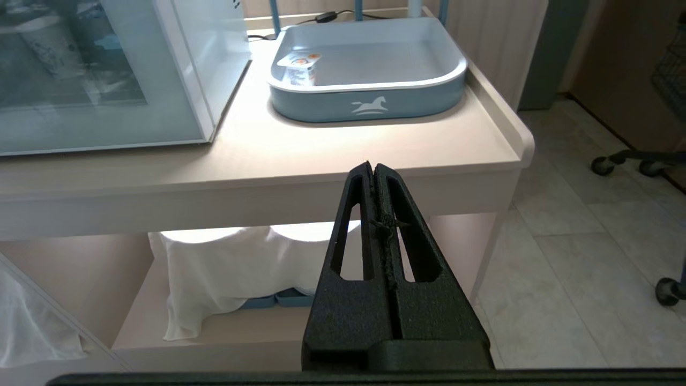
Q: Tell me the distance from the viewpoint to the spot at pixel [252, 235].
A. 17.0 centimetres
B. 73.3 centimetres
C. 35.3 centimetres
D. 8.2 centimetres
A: B. 73.3 centimetres
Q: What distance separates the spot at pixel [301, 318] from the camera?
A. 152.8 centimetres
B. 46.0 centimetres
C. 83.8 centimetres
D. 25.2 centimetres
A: C. 83.8 centimetres
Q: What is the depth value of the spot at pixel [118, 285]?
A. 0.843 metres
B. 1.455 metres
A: A. 0.843 metres
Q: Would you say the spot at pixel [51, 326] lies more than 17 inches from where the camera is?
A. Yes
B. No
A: A. Yes
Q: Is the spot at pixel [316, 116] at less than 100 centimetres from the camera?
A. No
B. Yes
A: B. Yes
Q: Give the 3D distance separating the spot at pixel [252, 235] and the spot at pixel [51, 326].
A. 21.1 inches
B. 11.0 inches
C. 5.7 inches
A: A. 21.1 inches
